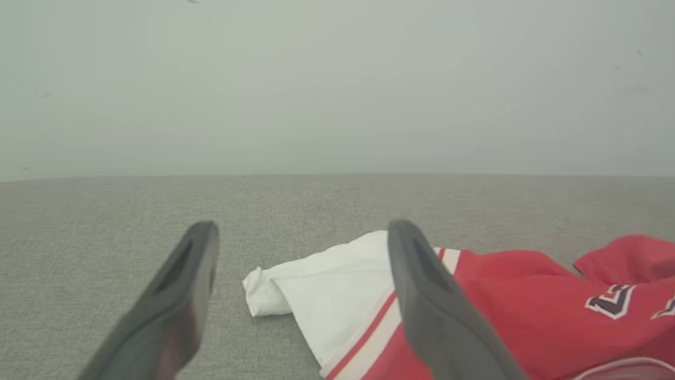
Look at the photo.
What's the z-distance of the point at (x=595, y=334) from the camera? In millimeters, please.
216 mm
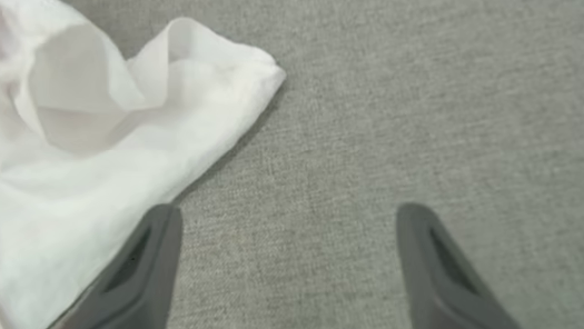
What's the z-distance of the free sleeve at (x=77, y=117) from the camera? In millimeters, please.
164 mm
